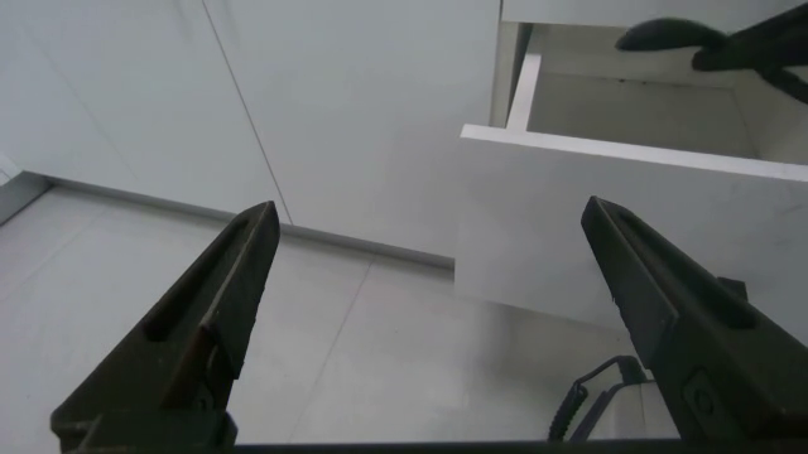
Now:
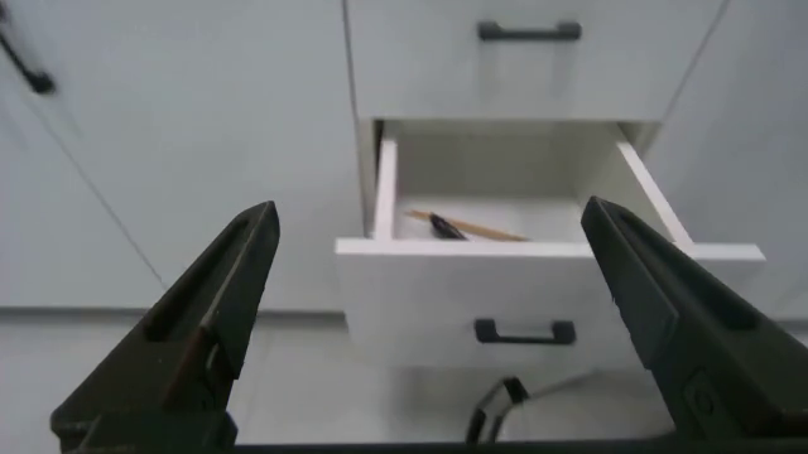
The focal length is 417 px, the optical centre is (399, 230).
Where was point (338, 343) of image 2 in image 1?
[435, 293]
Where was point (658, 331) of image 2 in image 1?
on the gripper
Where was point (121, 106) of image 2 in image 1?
out of view
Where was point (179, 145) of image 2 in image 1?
[319, 45]
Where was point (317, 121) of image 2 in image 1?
[457, 25]
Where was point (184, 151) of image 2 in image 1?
[322, 53]
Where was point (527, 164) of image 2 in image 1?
[692, 119]
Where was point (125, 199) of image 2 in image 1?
[264, 102]
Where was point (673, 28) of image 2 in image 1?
out of view
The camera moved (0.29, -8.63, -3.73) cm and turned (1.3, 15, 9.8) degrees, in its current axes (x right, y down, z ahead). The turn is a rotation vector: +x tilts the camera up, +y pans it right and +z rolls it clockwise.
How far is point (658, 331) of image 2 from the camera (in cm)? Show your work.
Same point in image 1: it moves with the camera, so can't triangulate
Depth ≈ 9.2 cm
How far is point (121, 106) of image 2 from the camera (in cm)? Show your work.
Same point in image 1: out of view, so can't triangulate
Depth ≈ 48.7 cm
